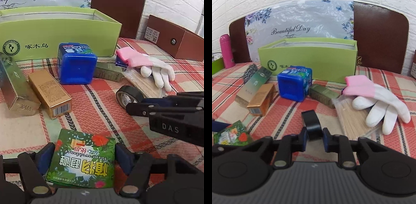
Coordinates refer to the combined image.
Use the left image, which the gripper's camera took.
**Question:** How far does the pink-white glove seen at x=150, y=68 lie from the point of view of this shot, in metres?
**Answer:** 0.281 m.

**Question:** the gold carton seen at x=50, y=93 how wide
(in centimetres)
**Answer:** 3.5 cm.

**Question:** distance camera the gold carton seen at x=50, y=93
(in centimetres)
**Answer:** 19.0 cm.

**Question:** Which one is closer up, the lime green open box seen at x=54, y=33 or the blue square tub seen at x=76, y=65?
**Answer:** The blue square tub.

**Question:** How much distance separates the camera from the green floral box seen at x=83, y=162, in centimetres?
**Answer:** 13.4 cm.

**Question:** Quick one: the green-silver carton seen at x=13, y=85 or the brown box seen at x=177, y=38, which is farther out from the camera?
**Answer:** The brown box.

